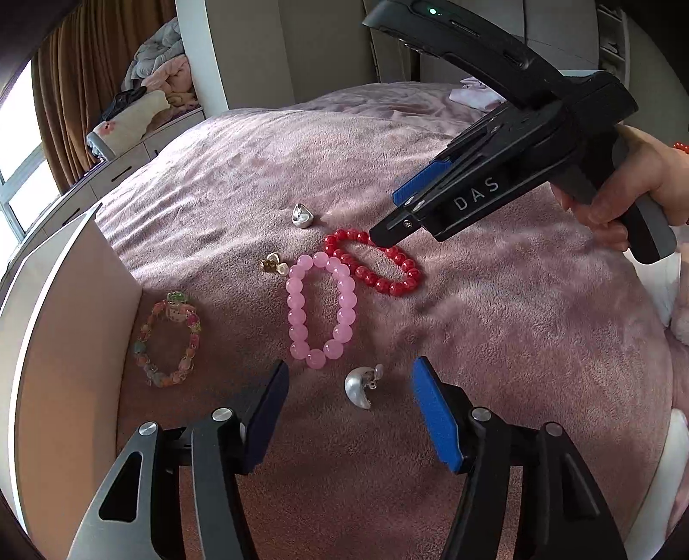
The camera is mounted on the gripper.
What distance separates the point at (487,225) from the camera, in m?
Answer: 0.193m
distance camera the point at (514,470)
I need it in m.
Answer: 0.102m
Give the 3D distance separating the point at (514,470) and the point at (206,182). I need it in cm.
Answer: 42.1cm
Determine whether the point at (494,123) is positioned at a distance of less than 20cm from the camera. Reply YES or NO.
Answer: YES
